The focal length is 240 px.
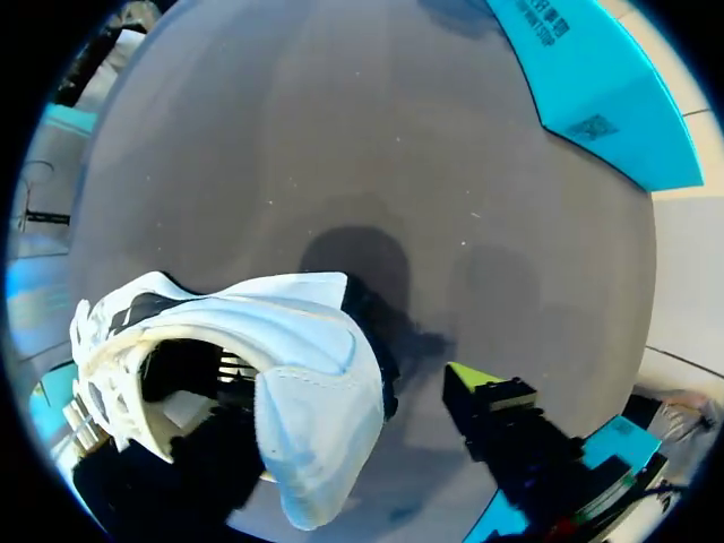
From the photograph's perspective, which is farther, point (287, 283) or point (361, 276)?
point (361, 276)

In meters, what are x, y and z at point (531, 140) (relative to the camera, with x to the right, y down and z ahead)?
(0.133, -0.119, 0.150)

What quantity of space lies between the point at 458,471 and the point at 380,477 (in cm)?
8.2

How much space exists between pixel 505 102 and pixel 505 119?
0.072 feet

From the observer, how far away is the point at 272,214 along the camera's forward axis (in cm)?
14.0

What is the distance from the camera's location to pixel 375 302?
151 millimetres

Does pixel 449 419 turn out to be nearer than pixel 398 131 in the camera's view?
No

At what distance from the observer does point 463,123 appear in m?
0.145

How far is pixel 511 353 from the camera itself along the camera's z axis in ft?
0.542

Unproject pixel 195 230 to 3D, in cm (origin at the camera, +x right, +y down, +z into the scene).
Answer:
(-13.5, -3.5, 13.5)

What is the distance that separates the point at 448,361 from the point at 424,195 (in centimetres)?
11.7

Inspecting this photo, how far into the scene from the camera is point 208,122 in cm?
12.6

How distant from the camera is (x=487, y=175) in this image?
150 millimetres

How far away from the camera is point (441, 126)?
5.66 inches

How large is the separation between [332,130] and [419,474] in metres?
0.303

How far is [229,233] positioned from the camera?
138 millimetres

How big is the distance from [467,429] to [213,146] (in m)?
0.235

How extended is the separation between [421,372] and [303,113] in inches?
8.05

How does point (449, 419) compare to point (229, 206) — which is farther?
point (449, 419)

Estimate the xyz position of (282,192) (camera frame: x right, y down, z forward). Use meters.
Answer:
(-0.063, -0.056, 0.140)

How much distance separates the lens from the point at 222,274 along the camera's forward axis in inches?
5.53
